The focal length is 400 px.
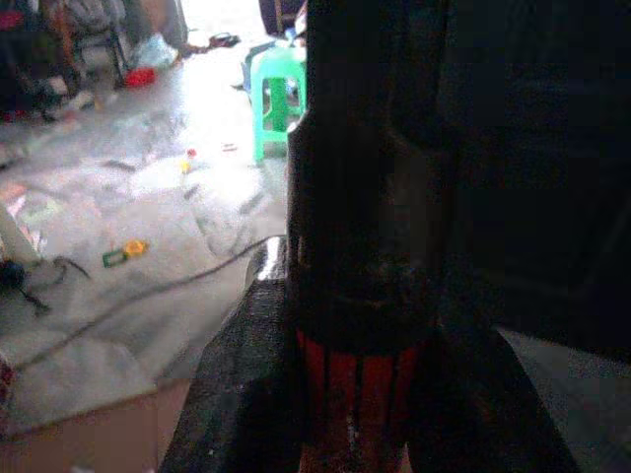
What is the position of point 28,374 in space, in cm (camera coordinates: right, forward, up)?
(-66.9, 93.0, -32.2)

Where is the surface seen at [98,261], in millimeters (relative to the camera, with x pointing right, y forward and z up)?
(-679, 1245, -79)

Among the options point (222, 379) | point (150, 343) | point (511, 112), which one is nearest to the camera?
point (222, 379)

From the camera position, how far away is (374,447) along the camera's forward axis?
7.1 centimetres

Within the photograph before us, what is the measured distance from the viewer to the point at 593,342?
884 mm

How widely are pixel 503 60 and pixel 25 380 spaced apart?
46.13 inches

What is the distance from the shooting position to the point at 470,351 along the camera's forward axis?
0.062m

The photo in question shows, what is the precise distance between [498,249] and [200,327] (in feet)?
2.378

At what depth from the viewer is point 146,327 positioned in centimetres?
102.0

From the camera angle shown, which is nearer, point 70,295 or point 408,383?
point 408,383

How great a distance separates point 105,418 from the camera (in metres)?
0.836

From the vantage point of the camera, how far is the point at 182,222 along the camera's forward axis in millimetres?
1387

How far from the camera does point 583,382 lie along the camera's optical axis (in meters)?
0.862

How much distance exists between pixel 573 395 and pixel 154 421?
87.4 cm

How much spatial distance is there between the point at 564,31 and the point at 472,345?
68.3 cm

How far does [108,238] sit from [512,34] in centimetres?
126.8

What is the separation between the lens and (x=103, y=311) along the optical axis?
107.4 cm

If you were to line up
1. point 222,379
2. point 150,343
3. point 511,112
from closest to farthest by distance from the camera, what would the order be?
point 222,379 → point 511,112 → point 150,343

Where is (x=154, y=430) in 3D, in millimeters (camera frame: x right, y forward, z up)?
(-329, 810, -392)

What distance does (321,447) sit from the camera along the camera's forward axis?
0.237 ft

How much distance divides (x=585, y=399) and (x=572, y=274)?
0.265 meters

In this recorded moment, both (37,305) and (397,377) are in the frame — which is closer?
(397,377)

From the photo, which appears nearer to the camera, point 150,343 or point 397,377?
point 397,377
